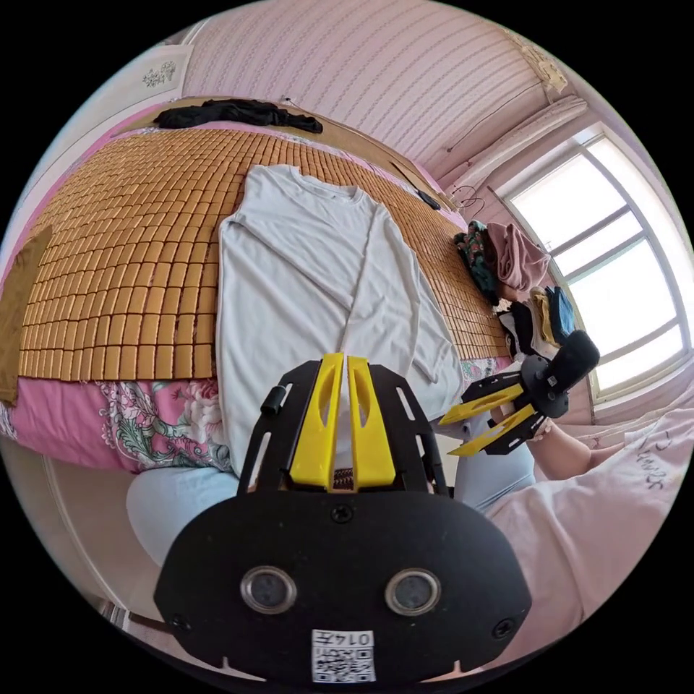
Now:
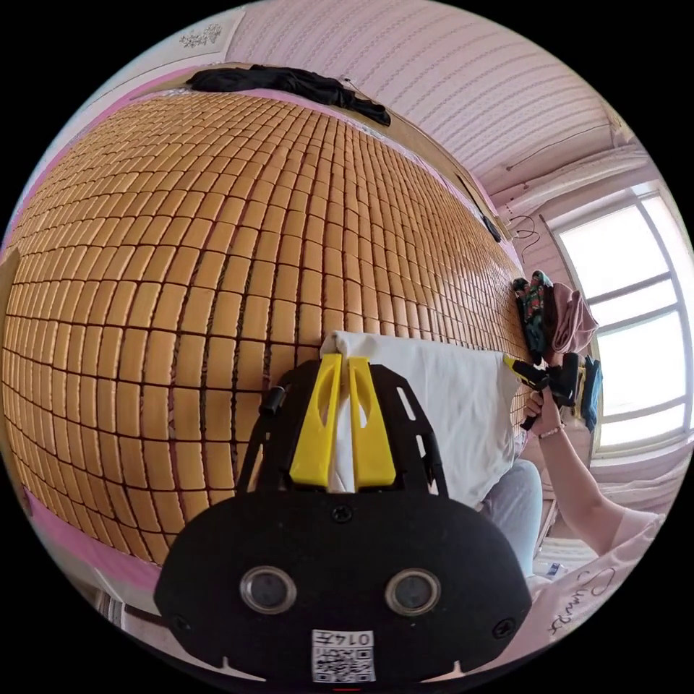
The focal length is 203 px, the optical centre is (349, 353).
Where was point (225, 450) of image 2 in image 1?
[175, 292]
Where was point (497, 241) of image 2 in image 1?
[434, 209]
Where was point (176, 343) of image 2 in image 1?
[161, 248]
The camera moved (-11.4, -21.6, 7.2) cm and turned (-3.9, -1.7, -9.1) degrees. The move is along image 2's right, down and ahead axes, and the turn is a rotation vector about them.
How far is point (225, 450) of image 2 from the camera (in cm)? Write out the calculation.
Match in image 1: (175, 292)
Lens distortion: too large to triangulate
Depth by eye ~ 14.0 cm
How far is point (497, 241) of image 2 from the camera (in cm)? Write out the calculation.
Match in image 1: (434, 209)
Lens distortion: too large to triangulate
Depth by eye ~ 79.1 cm
